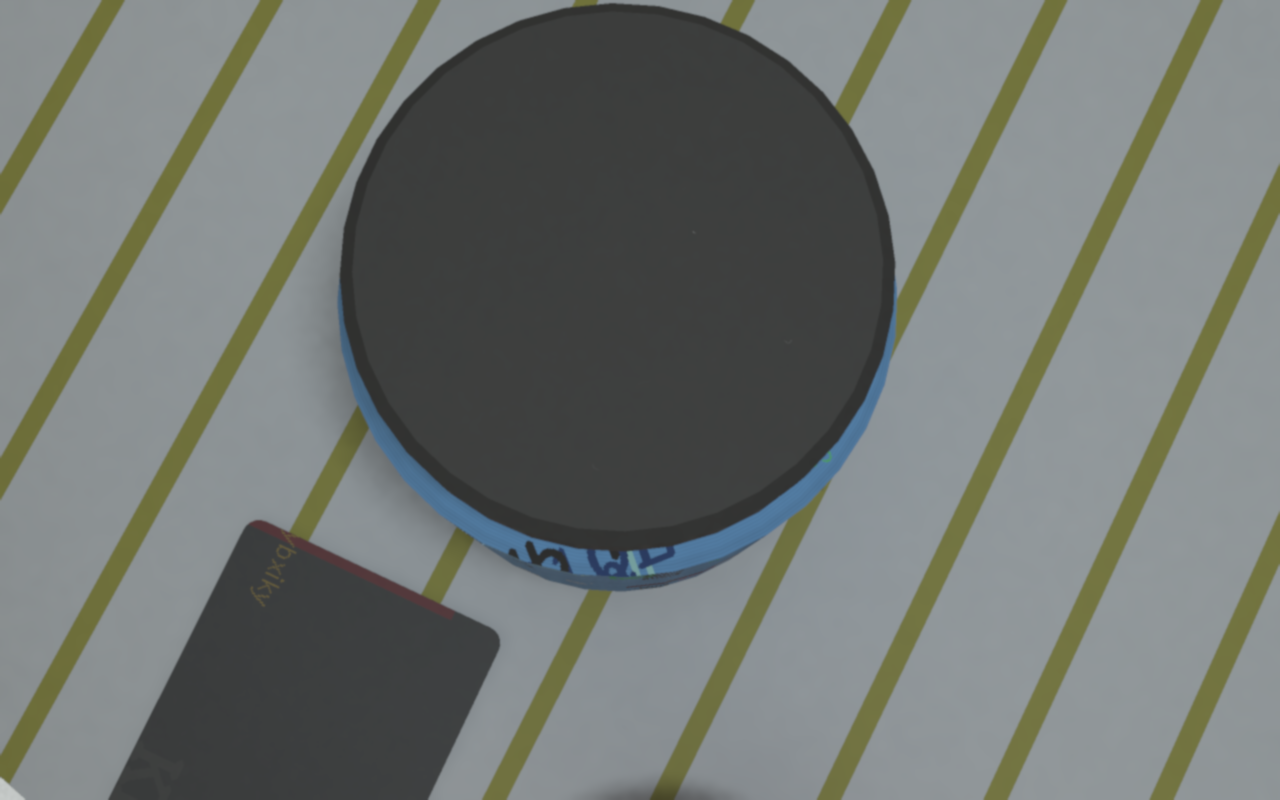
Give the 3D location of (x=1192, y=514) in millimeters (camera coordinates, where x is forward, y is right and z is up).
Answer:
(323, 107, -22)

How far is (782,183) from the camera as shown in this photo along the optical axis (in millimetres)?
225

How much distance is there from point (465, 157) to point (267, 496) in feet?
0.390

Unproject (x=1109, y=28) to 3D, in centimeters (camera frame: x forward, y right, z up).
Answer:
(33.7, 9.5, 7.5)

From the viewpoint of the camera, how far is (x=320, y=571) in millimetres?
318

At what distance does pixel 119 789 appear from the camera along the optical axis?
0.312 metres

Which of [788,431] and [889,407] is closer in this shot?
[788,431]

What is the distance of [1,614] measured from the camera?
1.039 ft

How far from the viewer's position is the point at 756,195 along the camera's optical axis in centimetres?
22.5

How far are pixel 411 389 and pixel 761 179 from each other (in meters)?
0.055

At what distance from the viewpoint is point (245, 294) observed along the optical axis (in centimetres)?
32.6

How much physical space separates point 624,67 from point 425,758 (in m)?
0.147

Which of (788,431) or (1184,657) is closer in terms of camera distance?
(788,431)

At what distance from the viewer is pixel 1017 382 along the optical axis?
0.326 meters

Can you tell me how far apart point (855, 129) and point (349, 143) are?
101 mm

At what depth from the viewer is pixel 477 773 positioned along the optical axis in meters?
0.314
